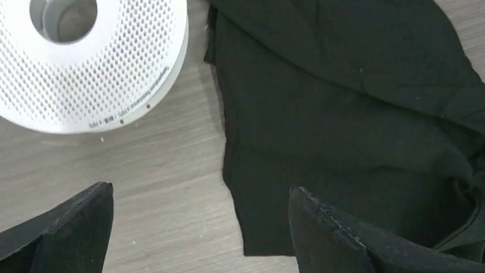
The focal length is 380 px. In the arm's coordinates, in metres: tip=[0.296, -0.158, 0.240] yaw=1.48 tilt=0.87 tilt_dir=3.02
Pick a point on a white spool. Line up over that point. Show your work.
White spool: at (62, 33)
Going straight down, the gripper lands at: (194, 163)
Error right in the image ≈ -0.128 m
Error up in the image ≈ 0.127 m
Image right, in the arm's axes = (cos(yaw), sin(yaw)) = (cos(1.48), sin(1.48)) = (0.091, 0.996)
Image up, in the arm's axes = (-sin(yaw), cos(yaw)) = (-0.996, 0.091)
Move = error right * image right + error up * image up = -0.128 * (0.091, 0.996) + 0.127 * (-0.996, 0.091) = (-0.138, -0.116) m
Goal = tip + move = (0.296, -0.158) + (-0.138, -0.116) = (0.158, -0.274) m
Distance to move = sqrt((-0.138)^2 + (-0.116)^2) = 0.180 m
Lined up before moving (within 0.02 m)? 0.180 >= 0.02, so no
